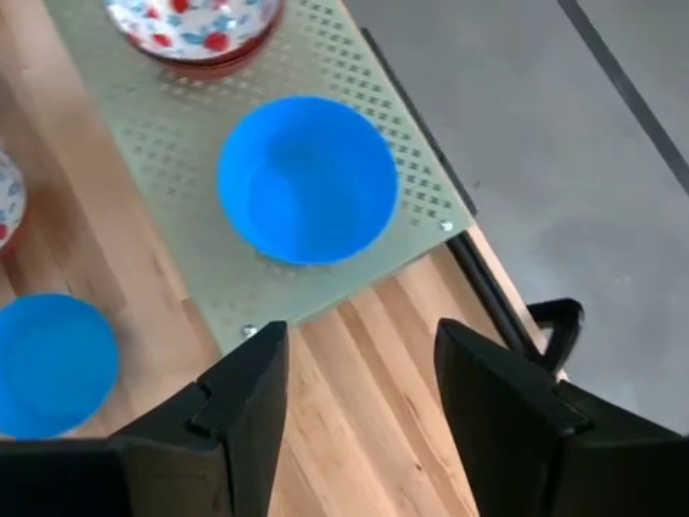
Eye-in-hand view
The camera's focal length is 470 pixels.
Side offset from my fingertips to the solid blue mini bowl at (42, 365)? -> From here, 26.6cm left.
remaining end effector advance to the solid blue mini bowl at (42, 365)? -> Roughly 26.3cm.
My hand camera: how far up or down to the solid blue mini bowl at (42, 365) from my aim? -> 18.3cm down.
